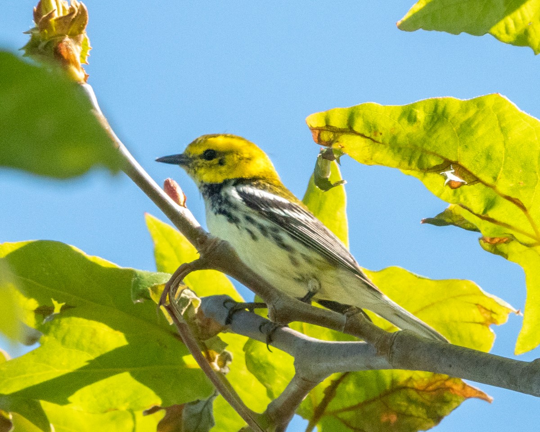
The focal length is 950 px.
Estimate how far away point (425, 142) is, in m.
0.207
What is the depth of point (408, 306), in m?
0.233
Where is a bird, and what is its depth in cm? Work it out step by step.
Pixel: (279, 229)
Edges: (186, 146), (445, 339)
Span in the image = sqrt((445 - 186)^2 + (339 - 146)^2) = 323 px
Actual span ≈ 10.7 cm
Distance from the camera = focal length * actual span / span in the image = 950 * 10.7 / 323 = 31.5 cm
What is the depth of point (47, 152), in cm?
11.7
